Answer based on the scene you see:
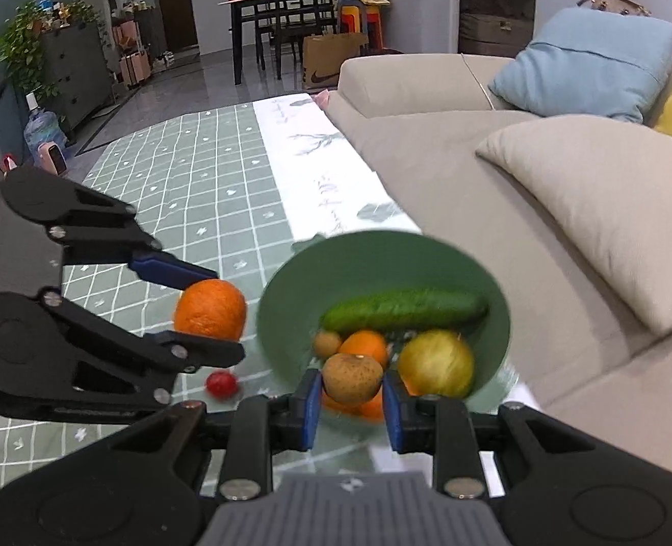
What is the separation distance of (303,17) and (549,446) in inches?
150.50

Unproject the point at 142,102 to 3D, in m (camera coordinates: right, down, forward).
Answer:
(-1.810, -1.601, 2.989)

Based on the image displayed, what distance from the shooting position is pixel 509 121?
766mm

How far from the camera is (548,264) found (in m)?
0.418

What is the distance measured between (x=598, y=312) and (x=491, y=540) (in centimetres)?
42.4

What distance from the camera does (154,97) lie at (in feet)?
9.972

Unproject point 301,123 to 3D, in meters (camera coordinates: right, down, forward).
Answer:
(-0.079, -0.331, 0.803)

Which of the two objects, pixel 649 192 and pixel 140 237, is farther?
pixel 649 192

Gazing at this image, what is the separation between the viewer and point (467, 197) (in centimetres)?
52.9

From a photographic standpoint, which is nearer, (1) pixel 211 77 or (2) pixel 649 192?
(2) pixel 649 192

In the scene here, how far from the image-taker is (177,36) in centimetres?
429.5

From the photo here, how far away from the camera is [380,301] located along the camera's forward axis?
12.98 inches

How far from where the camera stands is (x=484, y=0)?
3182 mm

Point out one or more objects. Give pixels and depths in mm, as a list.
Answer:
- small brown fruit [353,377]: 126 mm
- red tomato [220,384]: 312 mm
- table [196,185]: 631 mm

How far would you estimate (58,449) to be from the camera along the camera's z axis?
10.97 inches

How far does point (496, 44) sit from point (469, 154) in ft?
10.059

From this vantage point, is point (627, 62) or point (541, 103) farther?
point (541, 103)

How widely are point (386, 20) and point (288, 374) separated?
2977mm
